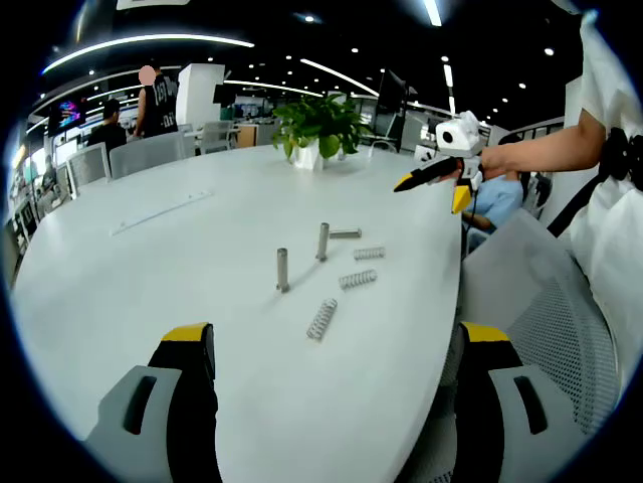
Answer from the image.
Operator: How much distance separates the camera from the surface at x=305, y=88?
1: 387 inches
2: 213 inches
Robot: 2
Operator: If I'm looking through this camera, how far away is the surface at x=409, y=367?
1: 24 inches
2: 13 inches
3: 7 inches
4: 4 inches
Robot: 3
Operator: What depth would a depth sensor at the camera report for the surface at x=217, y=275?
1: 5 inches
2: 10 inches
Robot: 2
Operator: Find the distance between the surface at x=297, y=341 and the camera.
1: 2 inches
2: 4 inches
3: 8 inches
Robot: 3
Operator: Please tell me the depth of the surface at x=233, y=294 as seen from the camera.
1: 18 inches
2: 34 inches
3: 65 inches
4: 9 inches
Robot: 4
